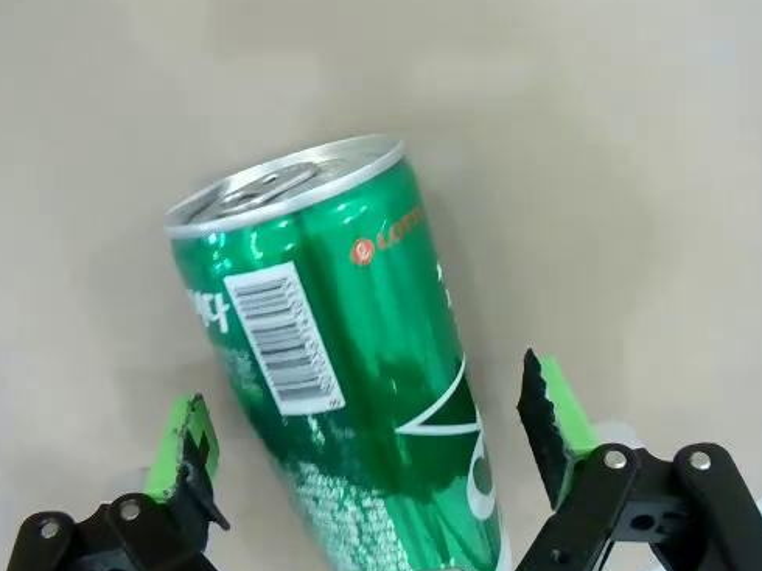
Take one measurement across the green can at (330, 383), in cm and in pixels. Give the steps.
Real size ≈ 4.9 cm
Endpoints: (242, 408), (463, 347)
Size in pixels = √((463 - 242)² + (408 - 347)²) = 229 px
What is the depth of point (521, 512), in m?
0.178
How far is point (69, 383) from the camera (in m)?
0.159
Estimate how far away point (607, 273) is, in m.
0.150
